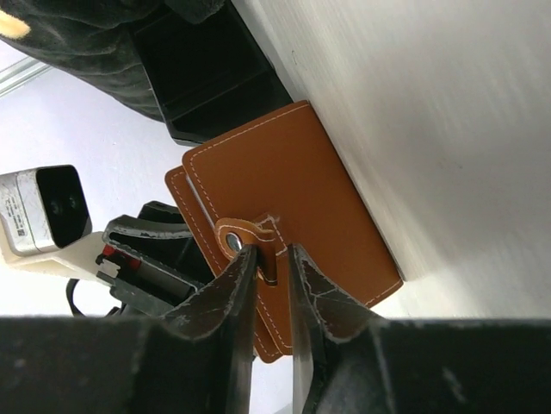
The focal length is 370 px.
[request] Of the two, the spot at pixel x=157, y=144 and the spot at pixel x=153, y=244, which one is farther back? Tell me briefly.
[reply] The spot at pixel x=157, y=144, I'd say.
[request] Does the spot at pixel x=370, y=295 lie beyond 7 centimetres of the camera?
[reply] Yep.
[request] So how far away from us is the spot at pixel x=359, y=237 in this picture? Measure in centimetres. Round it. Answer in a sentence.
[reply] I'd estimate 17 centimetres.
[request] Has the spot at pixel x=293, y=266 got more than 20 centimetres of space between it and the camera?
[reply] Nope.
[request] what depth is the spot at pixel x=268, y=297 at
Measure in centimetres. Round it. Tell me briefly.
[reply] Roughly 17 centimetres from the viewpoint.
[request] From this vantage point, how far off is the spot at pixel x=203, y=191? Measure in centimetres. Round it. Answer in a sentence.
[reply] I'd say 16 centimetres.
